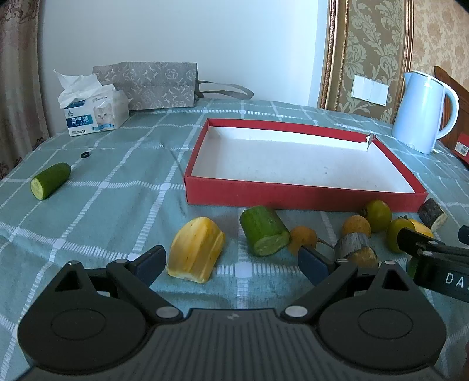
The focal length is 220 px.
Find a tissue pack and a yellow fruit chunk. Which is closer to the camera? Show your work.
Tissue pack: at (93, 114), depth ≈ 36.6 cm
Yellow fruit chunk: at (195, 248), depth ≈ 14.8 cm
Compare the depths: 14.8 < 36.6
Closer to the camera: yellow fruit chunk
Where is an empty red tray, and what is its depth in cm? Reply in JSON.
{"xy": [304, 199], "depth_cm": 21.1}
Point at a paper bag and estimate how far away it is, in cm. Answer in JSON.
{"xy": [147, 85], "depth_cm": 46.7}
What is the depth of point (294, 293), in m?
0.146
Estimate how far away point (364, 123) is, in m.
0.557
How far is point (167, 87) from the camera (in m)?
0.480
